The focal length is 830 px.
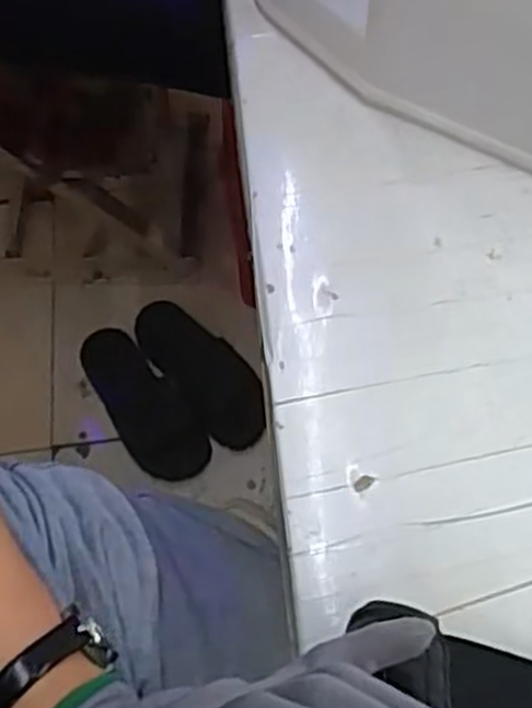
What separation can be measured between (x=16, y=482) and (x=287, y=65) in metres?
0.29

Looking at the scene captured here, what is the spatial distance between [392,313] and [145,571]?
0.19 metres

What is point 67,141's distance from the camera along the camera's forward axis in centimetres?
102.2

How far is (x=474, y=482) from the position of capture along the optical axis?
0.40 m

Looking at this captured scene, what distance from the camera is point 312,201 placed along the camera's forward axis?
44.7cm

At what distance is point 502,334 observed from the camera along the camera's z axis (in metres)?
0.42

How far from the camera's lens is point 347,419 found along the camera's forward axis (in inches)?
16.13

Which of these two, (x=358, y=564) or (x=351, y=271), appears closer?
(x=358, y=564)

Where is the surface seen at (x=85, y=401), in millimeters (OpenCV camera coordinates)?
(-262, 65, 1258)

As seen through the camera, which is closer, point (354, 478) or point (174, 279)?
point (354, 478)

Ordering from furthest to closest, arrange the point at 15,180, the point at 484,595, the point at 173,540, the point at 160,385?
the point at 15,180
the point at 160,385
the point at 173,540
the point at 484,595

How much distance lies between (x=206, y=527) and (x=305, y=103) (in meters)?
0.28

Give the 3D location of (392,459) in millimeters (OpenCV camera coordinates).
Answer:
(61, 50, 404)

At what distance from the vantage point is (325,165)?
17.85 inches

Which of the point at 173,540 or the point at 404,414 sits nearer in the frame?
the point at 404,414

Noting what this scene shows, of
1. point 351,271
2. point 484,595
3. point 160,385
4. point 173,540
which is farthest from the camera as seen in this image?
point 160,385

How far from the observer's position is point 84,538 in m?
0.47

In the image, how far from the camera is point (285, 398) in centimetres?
41.5

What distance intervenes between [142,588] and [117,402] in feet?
2.59

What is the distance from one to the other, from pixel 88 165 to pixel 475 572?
0.78 m

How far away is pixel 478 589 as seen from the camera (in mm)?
385

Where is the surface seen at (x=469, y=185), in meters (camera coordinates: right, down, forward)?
(0.111, -0.092, 0.443)

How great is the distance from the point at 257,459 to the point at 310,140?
0.79m
